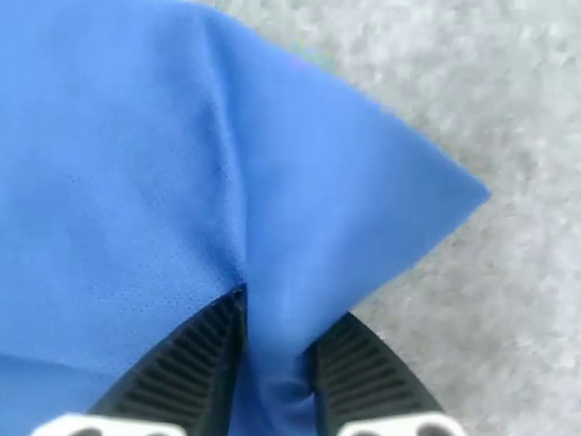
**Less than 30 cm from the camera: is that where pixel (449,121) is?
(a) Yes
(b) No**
a

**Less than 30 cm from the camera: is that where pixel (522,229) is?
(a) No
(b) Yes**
b

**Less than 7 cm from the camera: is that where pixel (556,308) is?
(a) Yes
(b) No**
b

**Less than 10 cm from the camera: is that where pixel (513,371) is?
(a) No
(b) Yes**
a

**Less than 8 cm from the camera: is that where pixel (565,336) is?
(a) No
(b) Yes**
a

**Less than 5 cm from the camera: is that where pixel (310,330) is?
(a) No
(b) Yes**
a

